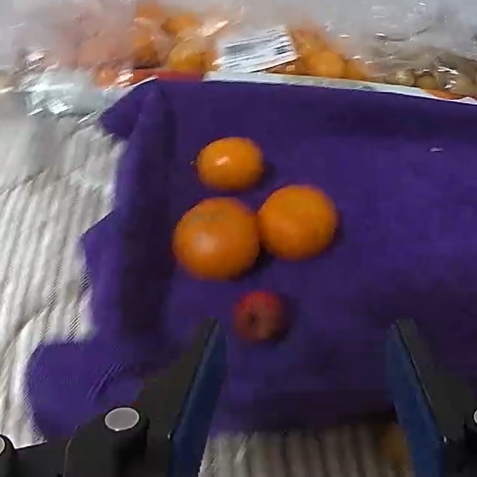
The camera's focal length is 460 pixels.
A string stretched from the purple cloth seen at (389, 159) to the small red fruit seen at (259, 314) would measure 163mm.
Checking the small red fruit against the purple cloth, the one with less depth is the small red fruit.
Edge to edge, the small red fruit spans 23mm.
